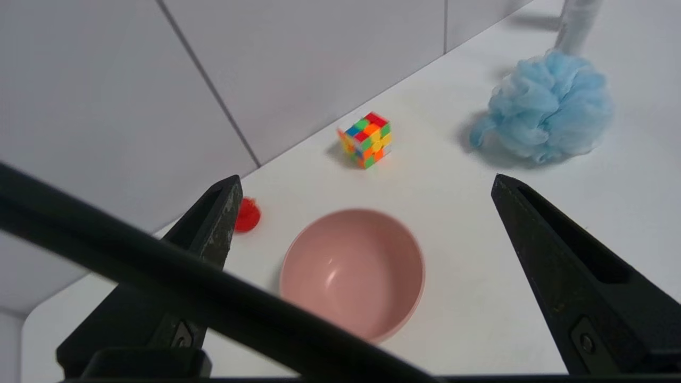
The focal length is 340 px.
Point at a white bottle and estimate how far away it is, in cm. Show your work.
Location: (571, 38)
Endpoints: (560, 17), (590, 29)
Size in the image = sqrt((590 - 560)^2 + (29 - 17)^2) = 32 px
Actual size: about 4.1 cm
Depth = focal length * actual size / size in the image = 340 * 4.1 / 32 = 43.6 cm
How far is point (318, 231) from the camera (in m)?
0.399
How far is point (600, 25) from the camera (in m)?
0.588
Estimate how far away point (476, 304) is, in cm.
36.8
